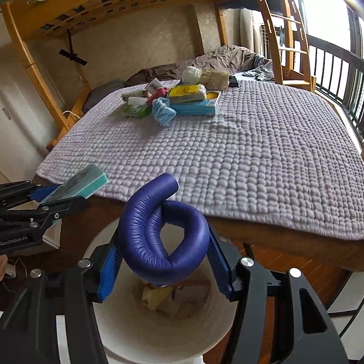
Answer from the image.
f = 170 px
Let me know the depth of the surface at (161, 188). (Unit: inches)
4.7 in
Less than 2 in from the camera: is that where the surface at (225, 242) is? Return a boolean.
False
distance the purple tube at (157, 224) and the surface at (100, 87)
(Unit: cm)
215.2 cm
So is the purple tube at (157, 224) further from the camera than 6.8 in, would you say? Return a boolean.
False
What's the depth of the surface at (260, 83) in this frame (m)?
0.365 m
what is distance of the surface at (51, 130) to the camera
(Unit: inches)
54.9 in
